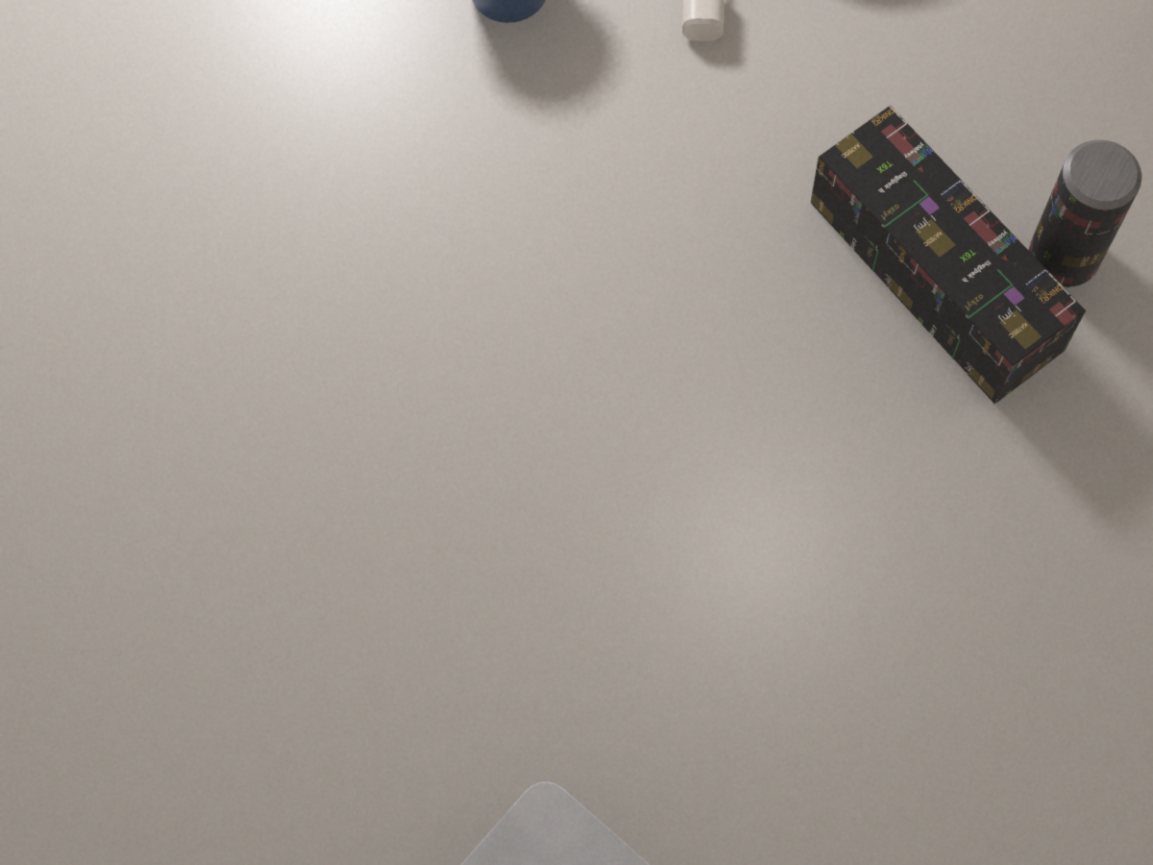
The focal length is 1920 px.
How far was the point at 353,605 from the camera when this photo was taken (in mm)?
1352

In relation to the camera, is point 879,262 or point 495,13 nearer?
point 879,262

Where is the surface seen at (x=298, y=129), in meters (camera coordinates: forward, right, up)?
(1.486, -0.215, 0.235)

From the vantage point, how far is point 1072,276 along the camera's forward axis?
1.394 m

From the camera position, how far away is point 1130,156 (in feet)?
4.276

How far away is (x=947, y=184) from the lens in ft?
4.487

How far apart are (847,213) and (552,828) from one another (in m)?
0.501

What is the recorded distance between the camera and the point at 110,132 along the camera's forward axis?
1491 mm

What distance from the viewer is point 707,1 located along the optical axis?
4.847 feet

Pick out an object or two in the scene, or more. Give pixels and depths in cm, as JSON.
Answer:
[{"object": "can", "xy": [1086, 210], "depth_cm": 130.3}]

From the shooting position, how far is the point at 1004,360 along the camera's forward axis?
1.324m

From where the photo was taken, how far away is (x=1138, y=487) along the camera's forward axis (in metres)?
1.362

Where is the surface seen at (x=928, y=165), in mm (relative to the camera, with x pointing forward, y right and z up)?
(1373, 252, 191)

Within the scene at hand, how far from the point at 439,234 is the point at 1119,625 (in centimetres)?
57.0

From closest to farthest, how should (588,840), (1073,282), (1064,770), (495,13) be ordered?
(588,840) → (1064,770) → (1073,282) → (495,13)

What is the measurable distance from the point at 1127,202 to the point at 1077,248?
2.58 inches

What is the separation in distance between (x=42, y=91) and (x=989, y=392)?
0.764 metres

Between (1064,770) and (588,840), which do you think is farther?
(1064,770)
